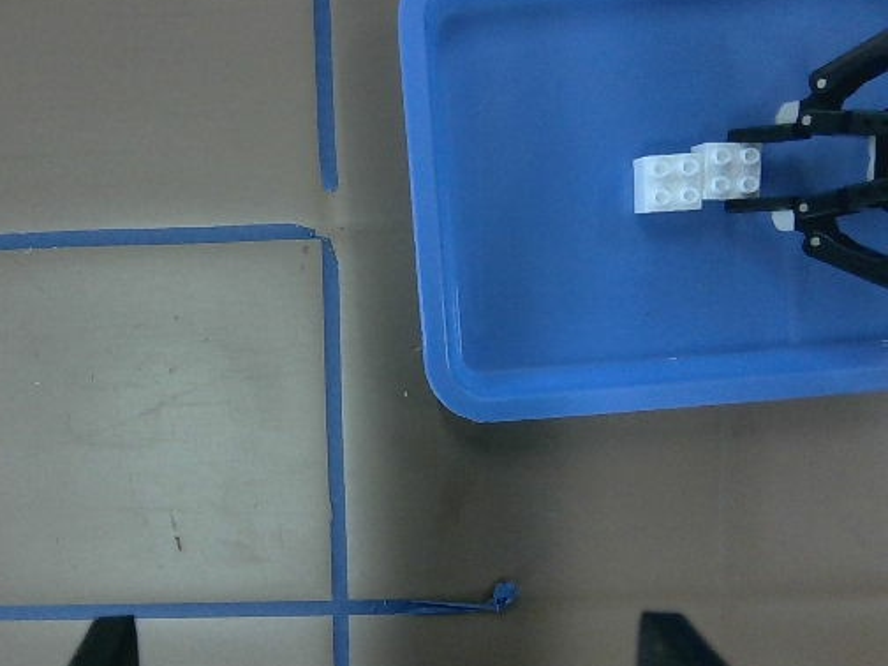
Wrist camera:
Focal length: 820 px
Q: Along the approach direction, how far is the block near [666, 180] past the fingertips?
A: 0.320 metres
Q: If I want the jaws centered on the block near [666, 180] vertically in the wrist view, how far up or down do I go?
A: 0.107 metres up
Q: Would a 0.6 metres advance of the TCP along its approach vector fall short of the rectangular blue plastic tray near [564, 60]? Answer yes or no.
A: no
Q: Where does the rectangular blue plastic tray near [564, 60] lie vertically with respect to the gripper's line of approach, according to the wrist camera?
A: 0.177 metres up
Q: Does the block near [666, 180] appear on the right-hand side relative to the gripper? Answer yes or no.
A: yes
Q: does the tool need to go right to center on the rectangular blue plastic tray near [564, 60]
Answer yes or no.
A: yes
